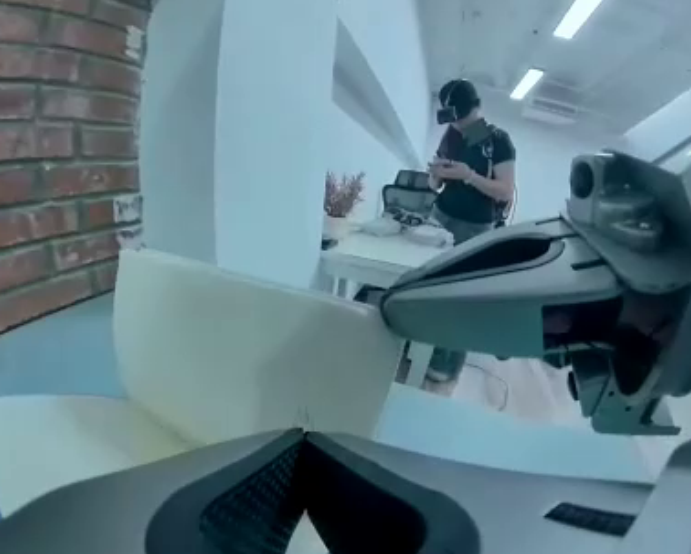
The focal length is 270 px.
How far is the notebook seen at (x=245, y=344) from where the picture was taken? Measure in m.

About 0.150 m.

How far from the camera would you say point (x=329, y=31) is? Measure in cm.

About 57.6 cm.

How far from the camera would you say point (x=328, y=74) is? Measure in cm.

About 61.7 cm.

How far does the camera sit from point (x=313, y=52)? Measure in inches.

About 20.9 in.

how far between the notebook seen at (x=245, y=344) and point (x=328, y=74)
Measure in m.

About 0.725 m.

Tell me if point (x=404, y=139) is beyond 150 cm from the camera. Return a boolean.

True

